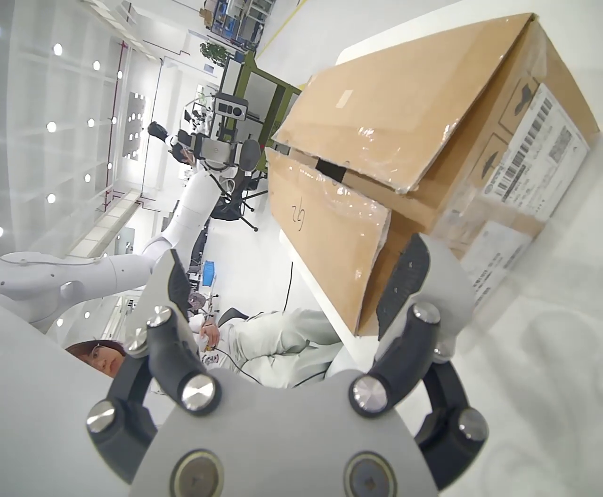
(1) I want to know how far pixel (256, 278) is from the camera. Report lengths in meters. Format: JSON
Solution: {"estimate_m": 2.650}
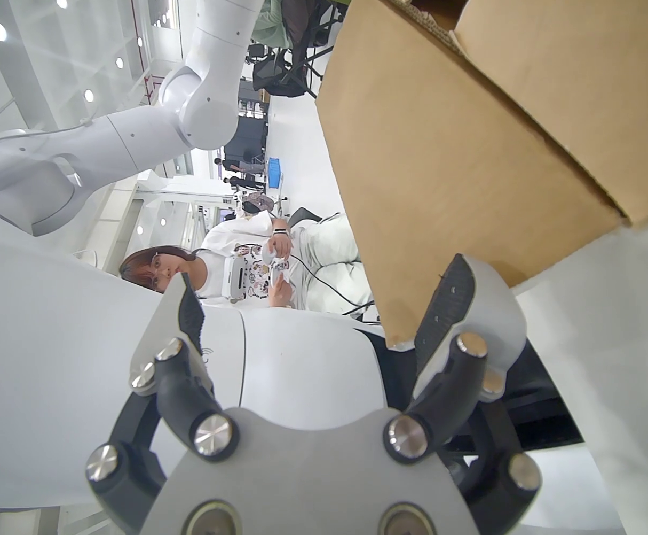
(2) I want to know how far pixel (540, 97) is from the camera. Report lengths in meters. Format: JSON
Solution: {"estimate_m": 0.083}
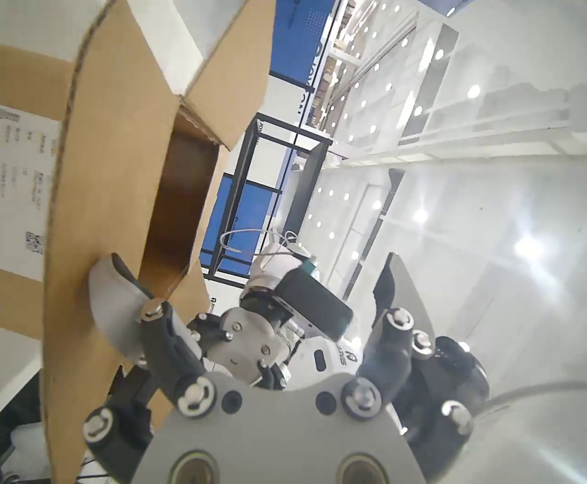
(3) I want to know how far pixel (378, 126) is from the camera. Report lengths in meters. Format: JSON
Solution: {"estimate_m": 6.095}
